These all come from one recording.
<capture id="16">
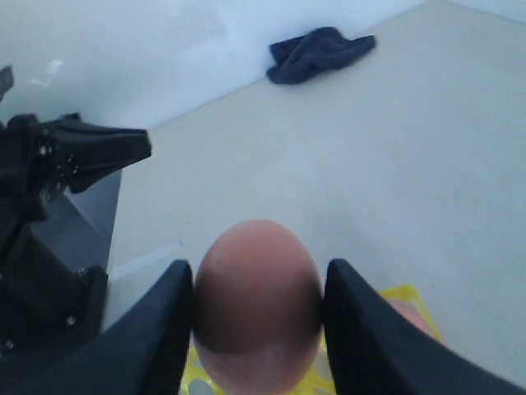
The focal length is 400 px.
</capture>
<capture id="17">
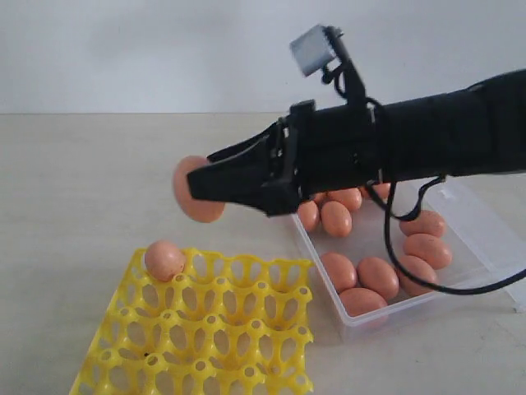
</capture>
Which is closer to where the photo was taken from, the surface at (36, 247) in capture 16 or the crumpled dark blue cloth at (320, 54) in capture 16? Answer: the surface at (36, 247) in capture 16
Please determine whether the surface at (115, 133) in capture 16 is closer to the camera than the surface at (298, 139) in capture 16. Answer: yes
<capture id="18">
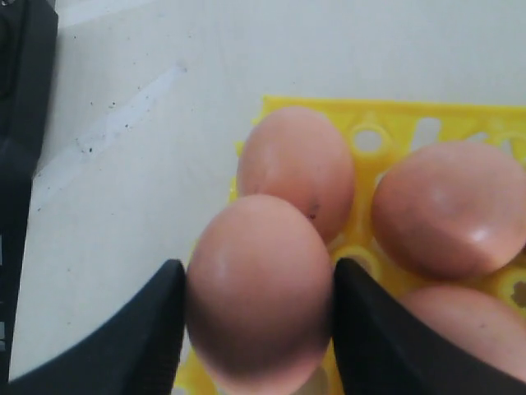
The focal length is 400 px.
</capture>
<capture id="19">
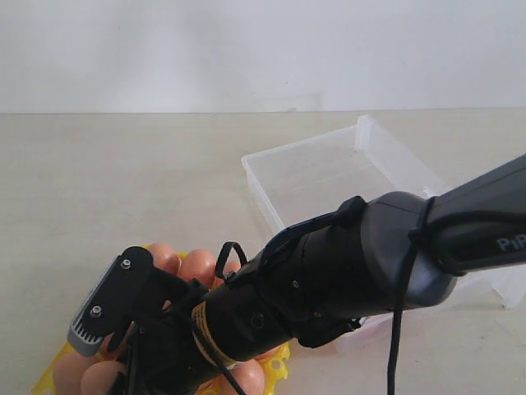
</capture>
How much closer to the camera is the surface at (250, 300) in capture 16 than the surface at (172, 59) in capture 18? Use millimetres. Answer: 155 millimetres
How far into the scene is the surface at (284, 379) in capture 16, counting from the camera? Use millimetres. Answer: 65 millimetres
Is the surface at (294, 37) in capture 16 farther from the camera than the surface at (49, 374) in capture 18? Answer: yes
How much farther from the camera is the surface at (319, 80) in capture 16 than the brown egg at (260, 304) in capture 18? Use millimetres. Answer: 662 millimetres
